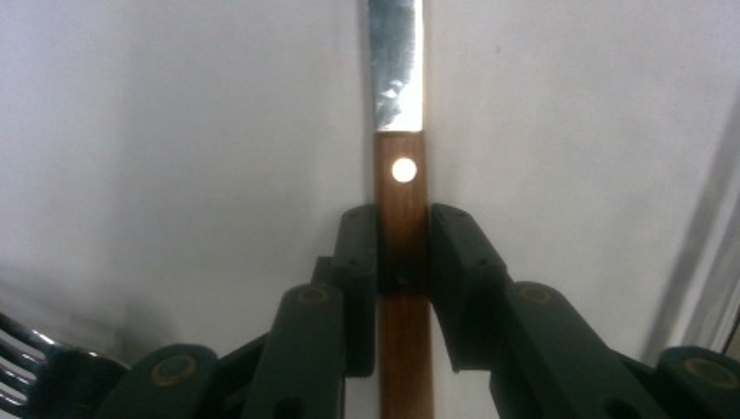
Which is at a greater distance from the camera, the knife at pixel [402, 131] or point [119, 285]?
A) the knife at pixel [402, 131]
B) point [119, 285]
Answer:
B
Is point [404, 318] nearer the camera than point [519, 198], or is it the reverse?
A) point [519, 198]
B) point [404, 318]
Answer:
B
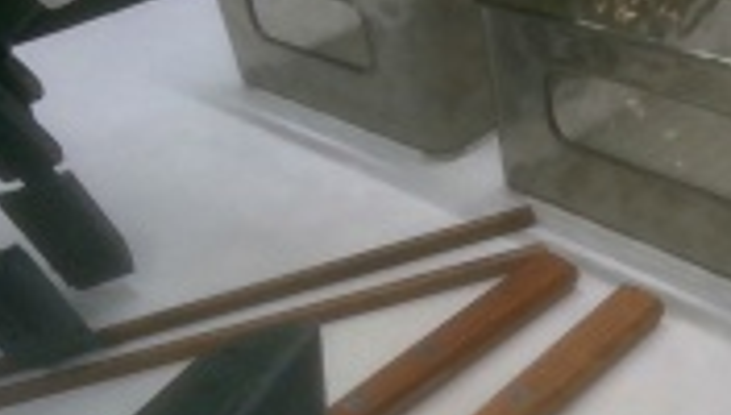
Which is at a greater distance from the camera, point [230, 6] or point [633, 2]?
A) point [633, 2]
B) point [230, 6]
Answer:
B
Is point [463, 222] nearer the camera than point [616, 300], or is it the reverse?
A) point [616, 300]
B) point [463, 222]
Answer:
A
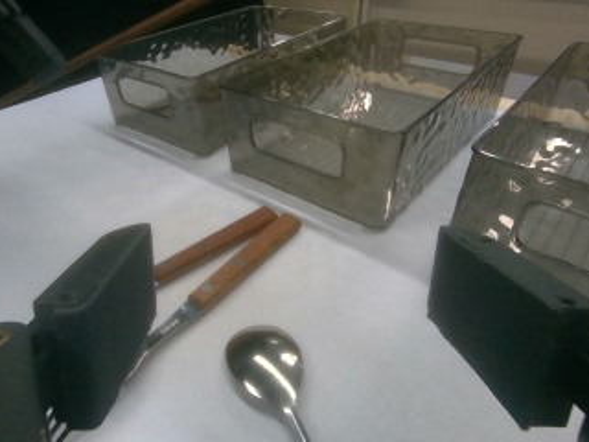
Which is at a greater distance from the camera, the spoon at pixel [265, 363] or the chopstick at pixel [78, 63]?
A) the chopstick
B) the spoon
Answer:
A
Is point [359, 161] nearer the camera than point [120, 308], or is it the reverse?
A) point [120, 308]
B) point [359, 161]
Answer:
A
